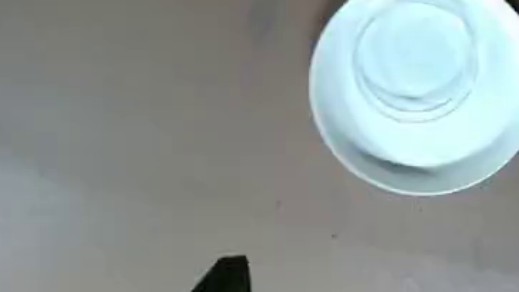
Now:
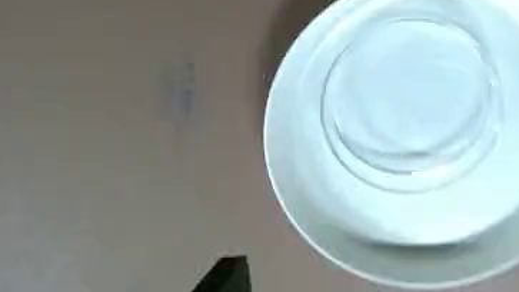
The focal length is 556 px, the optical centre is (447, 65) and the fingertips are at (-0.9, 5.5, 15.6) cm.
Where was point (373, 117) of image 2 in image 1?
[388, 66]
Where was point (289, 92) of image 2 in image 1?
[334, 39]
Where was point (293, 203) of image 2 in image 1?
[321, 116]
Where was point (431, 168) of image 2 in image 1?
[419, 109]
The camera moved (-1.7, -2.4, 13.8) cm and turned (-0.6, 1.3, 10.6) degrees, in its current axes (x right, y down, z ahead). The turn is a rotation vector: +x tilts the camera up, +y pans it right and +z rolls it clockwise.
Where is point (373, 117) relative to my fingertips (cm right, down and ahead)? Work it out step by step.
In image 1: (388, 66)
Lens distortion: small
With the camera's turn undone = (388, 66) rotated by (0.6, -1.3, -10.6) degrees = (376, 72)
Shift in y = 72 - 117 = -45 px
Pixels from centre = 72 - 65 = 7 px
Depth = (focal length * move down - pixels from centre * move ahead) / shift = (556 * (-2.4) - 7 * 13.8) / (-45) = (-1334.4 - 96.6) / (-45) = -1431 / (-45) = 31.8 cm
Right of the camera = (x - centre x) * depth / focal length = (373 - 447) * 31.8 / 556 = -4.2 cm
Down from the camera = (y - centre y) * depth / focal length = (117 - 65) * 31.8 / 556 = 3.0 cm
From the fingertips = (right, down, depth) - fingertips = (-4.2, 3.0, 31.8) - (-0.9, 5.5, 15.6) = (-3.3, -2.5, 16.2) cm
Between the fingers? no
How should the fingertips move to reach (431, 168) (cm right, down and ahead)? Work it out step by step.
In image 1: (419, 109)
Lens distortion: small
With the camera's turn undone = (419, 109) rotated by (0.6, -1.3, -10.6) degrees = (414, 109)
Shift in y = 109 - 168 = -59 px
Pixels from centre = 109 - 65 = 44 px
Depth = (focal length * move down - pixels from centre * move ahead) / shift = (556 * (-2.4) - 44 * 13.8) / (-59) = (-1334.4 - 607.2) / (-59) = -1941.6 / (-59) = 32.9 cm
Right of the camera = (x - centre x) * depth / focal length = (431 - 447) * 32.9 / 556 = -0.9 cm
Down from the camera = (y - centre y) * depth / focal length = (168 - 65) * 32.9 / 556 = 6.1 cm
From the fingertips = (right, down, depth) - fingertips = (-0.9, 6.1, 32.9) - (-0.9, 5.5, 15.6) = (0.0, 0.6, 17.3) cm
Between the fingers? no
